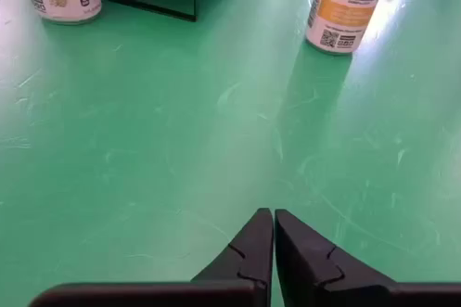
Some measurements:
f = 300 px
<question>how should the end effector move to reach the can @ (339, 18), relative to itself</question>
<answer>76 mm right; 93 mm up; 211 mm forward</answer>
